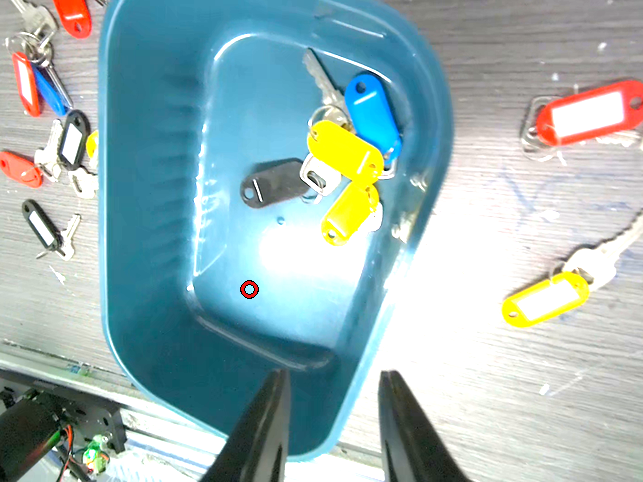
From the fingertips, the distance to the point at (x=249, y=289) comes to 16 cm.
